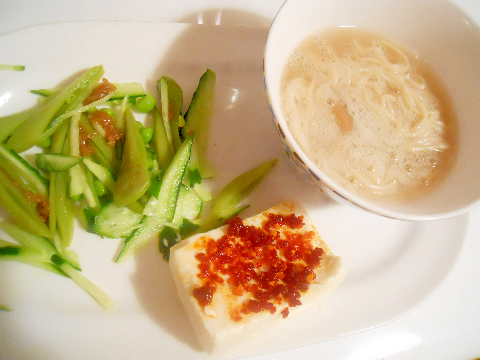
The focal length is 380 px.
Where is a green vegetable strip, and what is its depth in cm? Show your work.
Position in the image: (131, 166)
Edge pixels: (128, 203), (130, 110)
Span in the image = √((130 − 128)² + (203 − 110)²) = 93 px
Real span ≈ 5.0 cm
Depth = focal length × real span ÷ span in the image = 380 × 5.0 ÷ 93 = 20.4 cm
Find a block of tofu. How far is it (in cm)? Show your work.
Position in the image: (252, 275)
Edge pixels: (183, 303), (325, 243)
Span in the image = √((325 − 183)² + (303 − 243)²) = 154 px
Real span ≈ 8.0 cm
Depth = focal length × real span ÷ span in the image = 380 × 8.0 ÷ 154 = 19.7 cm
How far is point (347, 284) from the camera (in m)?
0.217
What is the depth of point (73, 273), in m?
0.192
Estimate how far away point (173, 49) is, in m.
0.240
